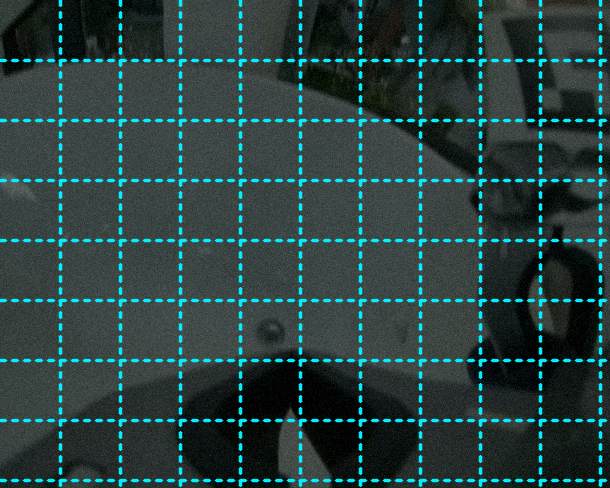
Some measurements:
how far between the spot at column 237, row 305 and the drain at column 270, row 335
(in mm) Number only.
113

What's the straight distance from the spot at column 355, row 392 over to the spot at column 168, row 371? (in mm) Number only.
517

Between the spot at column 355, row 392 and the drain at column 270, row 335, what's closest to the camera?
spot at column 355, row 392

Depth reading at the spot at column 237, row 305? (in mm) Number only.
467

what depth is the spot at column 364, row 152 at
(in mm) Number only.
326

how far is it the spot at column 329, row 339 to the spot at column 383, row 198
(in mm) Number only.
340

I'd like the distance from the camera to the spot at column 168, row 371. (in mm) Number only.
353

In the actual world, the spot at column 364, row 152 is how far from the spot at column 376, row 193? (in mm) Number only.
75

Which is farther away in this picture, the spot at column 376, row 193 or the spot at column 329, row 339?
spot at column 329, row 339

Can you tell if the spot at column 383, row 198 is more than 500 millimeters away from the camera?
No

